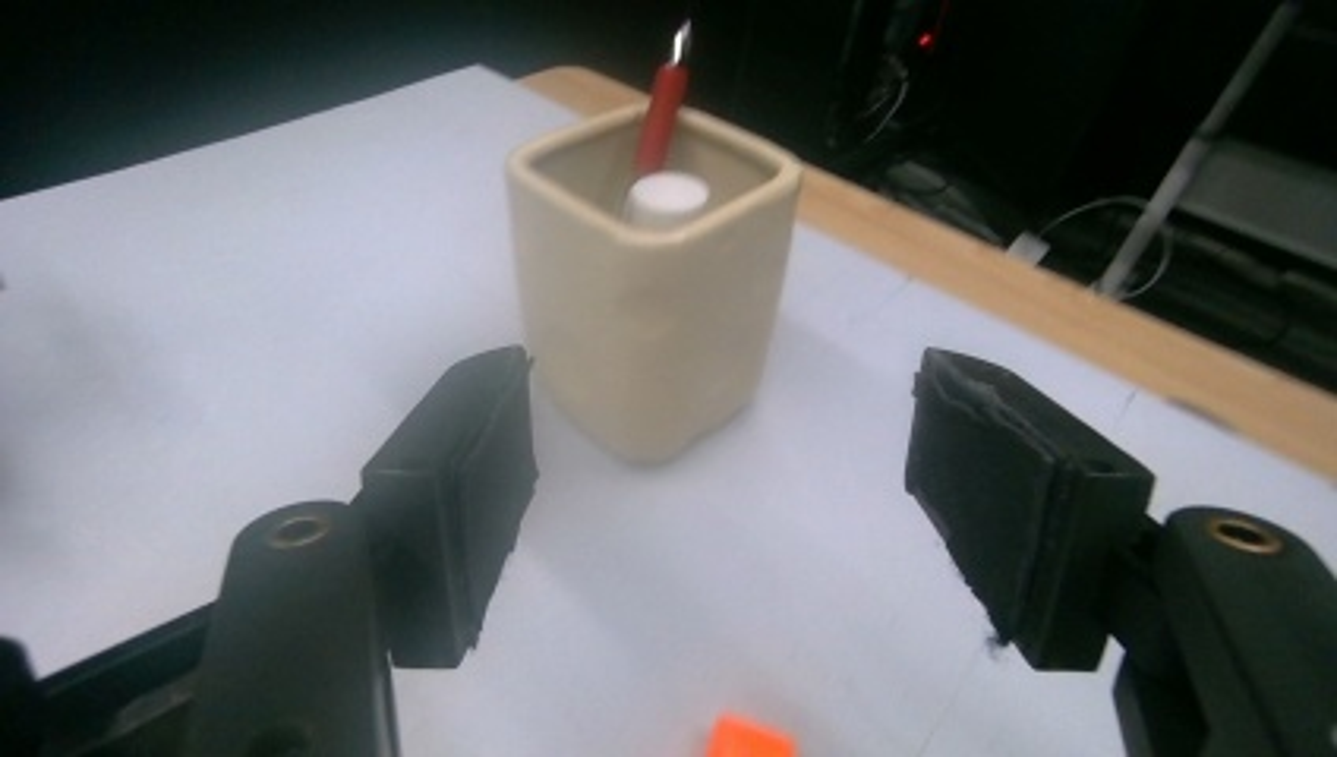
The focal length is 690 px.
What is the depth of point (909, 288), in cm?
37.0
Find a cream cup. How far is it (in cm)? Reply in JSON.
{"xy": [657, 310], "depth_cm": 21.1}
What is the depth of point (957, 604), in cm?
23.7
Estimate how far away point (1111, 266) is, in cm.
147.2
